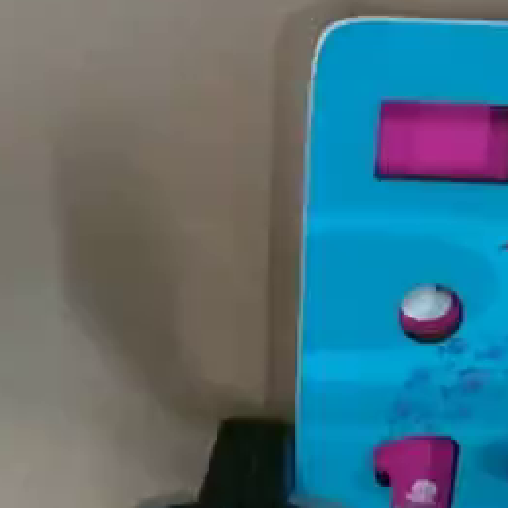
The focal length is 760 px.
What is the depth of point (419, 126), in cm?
12.8
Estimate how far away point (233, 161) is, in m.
0.14
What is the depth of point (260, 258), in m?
0.14
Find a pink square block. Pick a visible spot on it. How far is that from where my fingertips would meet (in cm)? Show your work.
Where the fingertips would meet: pixel (258, 461), depth: about 15.6 cm
Pink square block: pixel (426, 137), depth: about 12.9 cm
Forward = object depth - fingertip depth = 12.9 - 15.6 = -2.7 cm
Right of the fingertips: about 3.0 cm
Down from the fingertips: about -6.4 cm
Distance = sqrt(forward^2 + right^2 + down^2) = sqrt((-2.7)^2 + 3.0^2 + (-6.4)^2) = 7.6 cm
